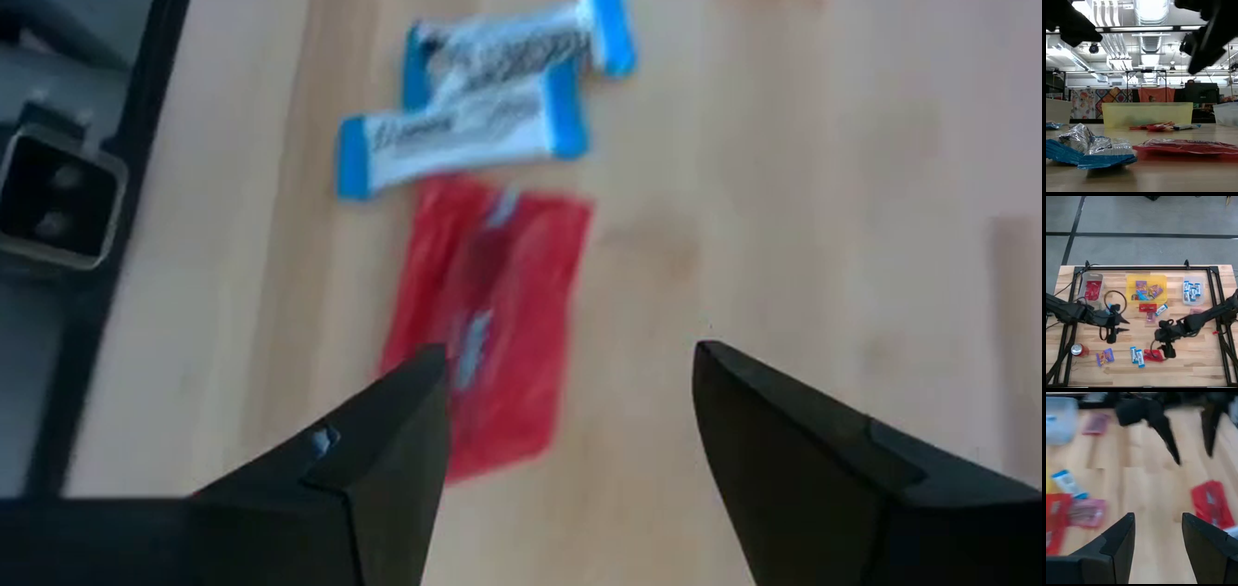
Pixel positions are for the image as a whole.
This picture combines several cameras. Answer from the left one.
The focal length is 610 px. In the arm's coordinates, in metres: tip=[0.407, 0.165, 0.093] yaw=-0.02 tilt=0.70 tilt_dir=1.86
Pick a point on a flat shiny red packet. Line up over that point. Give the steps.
Flat shiny red packet: pixel (484, 321)
Spot straight below the gripper: (637, 413)
Error right in the picture ~ -0.048 m
Error up in the picture ~ 0.030 m
Picture right, in the arm's axes = (cos(yaw), sin(yaw)) = (cos(-0.02), sin(-0.02)) = (1.000, -0.020)
Picture up, in the arm's axes = (-sin(yaw), cos(yaw)) = (0.020, 1.000)
Move = error right * picture right + error up * picture up = -0.048 * (1.000, -0.020) + 0.030 * (0.020, 1.000) = (-0.047, 0.031) m
Target = tip + move = (0.407, 0.165) + (-0.047, 0.031) = (0.360, 0.196) m
Length of the move = sqrt((-0.047)**2 + 0.031**2) = 0.056 m
Lined up to begin with (within 0.02 m)? 0.056 >= 0.02, so no
